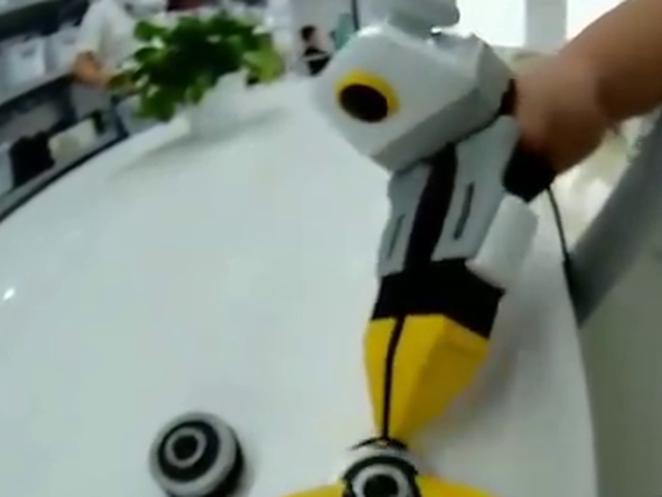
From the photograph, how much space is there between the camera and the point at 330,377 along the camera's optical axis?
0.592 feet

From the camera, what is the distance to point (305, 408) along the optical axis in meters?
0.166

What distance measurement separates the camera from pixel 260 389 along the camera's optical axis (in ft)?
0.590

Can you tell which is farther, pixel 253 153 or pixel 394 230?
pixel 253 153

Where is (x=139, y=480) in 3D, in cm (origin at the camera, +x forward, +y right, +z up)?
(13.8, -9.8, -10.6)

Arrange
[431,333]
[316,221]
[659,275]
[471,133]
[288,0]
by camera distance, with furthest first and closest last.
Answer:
[288,0]
[316,221]
[659,275]
[471,133]
[431,333]

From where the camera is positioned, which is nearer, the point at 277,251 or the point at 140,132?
the point at 277,251

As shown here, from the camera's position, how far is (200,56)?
635 mm

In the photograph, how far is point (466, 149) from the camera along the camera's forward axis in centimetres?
14.7

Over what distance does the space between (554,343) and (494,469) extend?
0.284 ft

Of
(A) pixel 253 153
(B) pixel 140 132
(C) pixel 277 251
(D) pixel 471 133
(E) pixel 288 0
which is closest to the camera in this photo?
(D) pixel 471 133

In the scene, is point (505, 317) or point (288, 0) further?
point (288, 0)

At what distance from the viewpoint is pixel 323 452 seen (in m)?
0.144

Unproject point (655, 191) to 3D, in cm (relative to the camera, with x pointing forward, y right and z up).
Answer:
(17.1, 20.4, 4.9)

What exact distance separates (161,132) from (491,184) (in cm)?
113.3

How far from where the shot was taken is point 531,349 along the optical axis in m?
0.175

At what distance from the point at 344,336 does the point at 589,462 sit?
0.144 m

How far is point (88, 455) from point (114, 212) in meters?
0.398

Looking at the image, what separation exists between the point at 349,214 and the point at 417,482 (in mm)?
256

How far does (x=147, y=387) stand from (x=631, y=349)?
0.309 meters

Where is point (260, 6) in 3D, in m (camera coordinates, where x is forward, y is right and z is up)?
(3.361, -0.819, 2.641)

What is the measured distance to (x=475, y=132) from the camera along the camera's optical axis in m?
0.147

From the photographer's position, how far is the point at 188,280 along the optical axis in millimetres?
279
